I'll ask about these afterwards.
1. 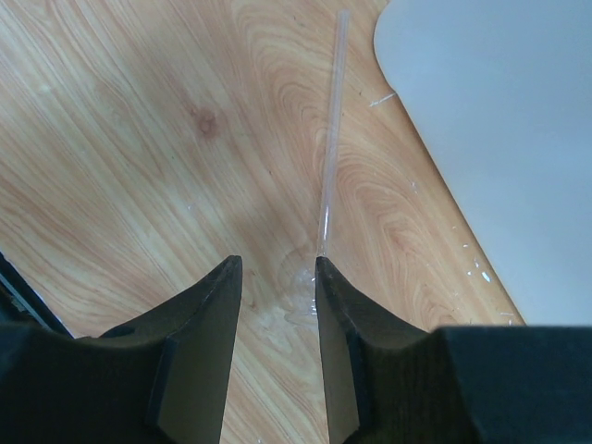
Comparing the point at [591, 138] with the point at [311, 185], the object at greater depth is the point at [591, 138].
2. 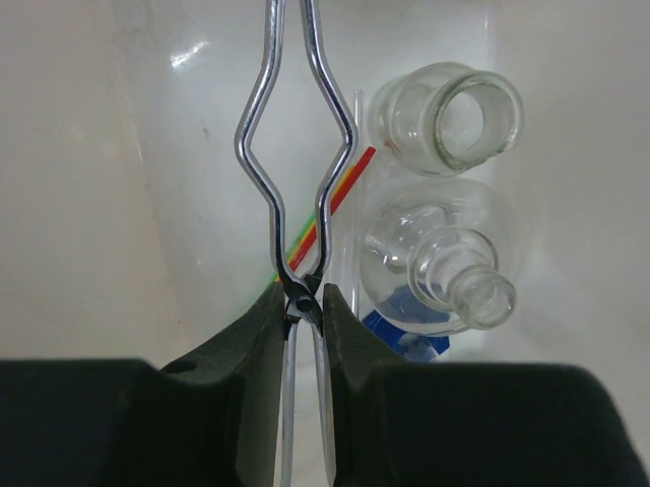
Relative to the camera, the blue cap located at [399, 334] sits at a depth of 24.0 centimetres.
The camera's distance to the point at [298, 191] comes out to 21.7 centimetres.
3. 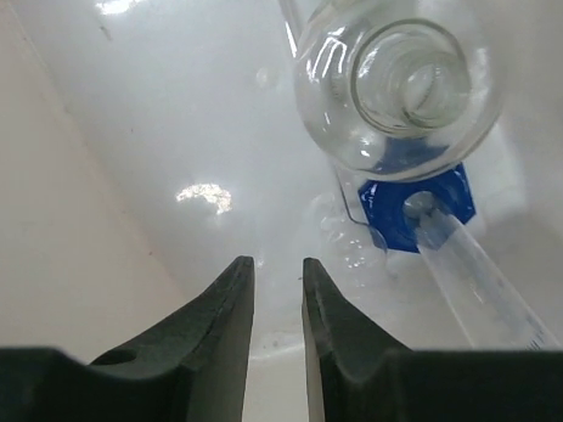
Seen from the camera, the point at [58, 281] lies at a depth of 18.6 centimetres.
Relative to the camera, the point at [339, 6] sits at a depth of 16.3 centimetres.
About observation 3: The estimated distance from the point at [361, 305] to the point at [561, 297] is 9.7 centimetres.
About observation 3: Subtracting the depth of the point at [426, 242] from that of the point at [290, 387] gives 3.4 centimetres.
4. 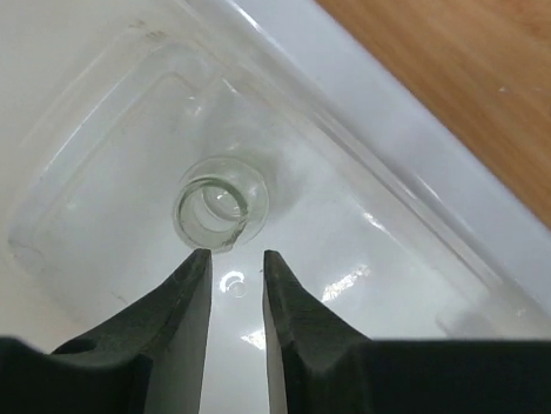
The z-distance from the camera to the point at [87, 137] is 27.1 centimetres.
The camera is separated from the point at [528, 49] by 25.5 centimetres.
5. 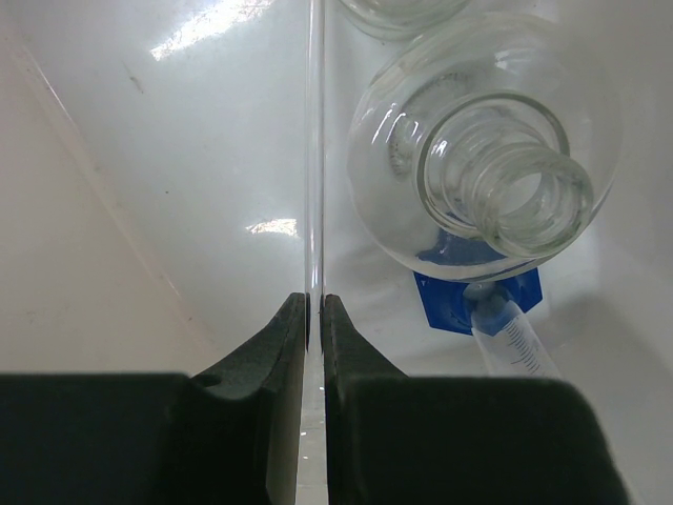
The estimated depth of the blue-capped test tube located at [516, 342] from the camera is 15.2 centimetres.
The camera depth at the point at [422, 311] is 19.7 centimetres.
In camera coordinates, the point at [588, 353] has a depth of 18.6 centimetres.
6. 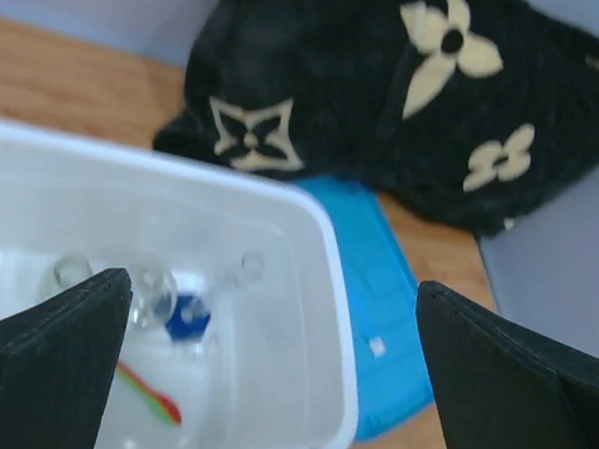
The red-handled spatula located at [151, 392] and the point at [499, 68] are 52.7 centimetres apart.
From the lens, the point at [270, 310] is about 49.8 centimetres away.
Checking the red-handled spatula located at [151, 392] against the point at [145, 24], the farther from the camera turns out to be the point at [145, 24].
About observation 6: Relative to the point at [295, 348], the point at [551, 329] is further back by 37.6 centimetres.
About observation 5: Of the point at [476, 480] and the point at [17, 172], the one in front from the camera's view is the point at [476, 480].
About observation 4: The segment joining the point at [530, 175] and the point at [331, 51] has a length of 22.5 centimetres.
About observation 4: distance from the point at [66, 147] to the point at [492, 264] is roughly 25.1 centimetres
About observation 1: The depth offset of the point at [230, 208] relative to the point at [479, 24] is -2.9 centimetres.
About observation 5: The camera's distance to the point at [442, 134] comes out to 10.2 centimetres.
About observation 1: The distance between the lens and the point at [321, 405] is 21.1 centimetres.
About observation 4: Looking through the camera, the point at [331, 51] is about 9.0 centimetres away.
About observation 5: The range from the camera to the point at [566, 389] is 3.3 centimetres.
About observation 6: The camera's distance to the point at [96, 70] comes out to 61.1 centimetres.
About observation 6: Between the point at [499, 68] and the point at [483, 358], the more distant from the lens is the point at [499, 68].
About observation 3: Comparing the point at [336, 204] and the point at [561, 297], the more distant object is the point at [336, 204].
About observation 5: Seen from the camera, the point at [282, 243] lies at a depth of 18.7 centimetres.
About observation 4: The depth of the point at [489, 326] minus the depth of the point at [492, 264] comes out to 18.8 centimetres.
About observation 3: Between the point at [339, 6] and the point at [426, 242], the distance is 11.3 centimetres.
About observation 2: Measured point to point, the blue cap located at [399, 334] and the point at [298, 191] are 10.6 centimetres apart.
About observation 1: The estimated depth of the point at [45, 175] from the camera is 17.1 centimetres.
